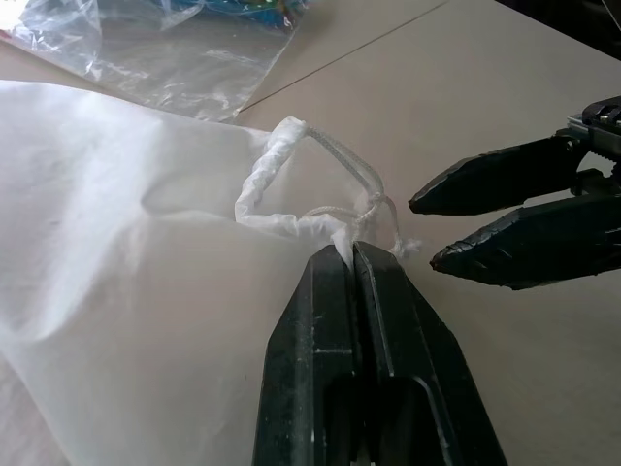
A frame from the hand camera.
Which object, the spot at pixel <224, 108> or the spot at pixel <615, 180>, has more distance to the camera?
spot at pixel <224, 108>

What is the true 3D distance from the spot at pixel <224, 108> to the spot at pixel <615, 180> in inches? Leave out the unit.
8.5

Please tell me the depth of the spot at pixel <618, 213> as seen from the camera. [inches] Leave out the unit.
4.4

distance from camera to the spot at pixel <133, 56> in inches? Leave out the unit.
10.2

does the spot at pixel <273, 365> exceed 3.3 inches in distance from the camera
No.

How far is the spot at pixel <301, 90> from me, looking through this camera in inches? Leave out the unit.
11.3

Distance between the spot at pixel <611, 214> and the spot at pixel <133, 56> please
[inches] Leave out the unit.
11.1

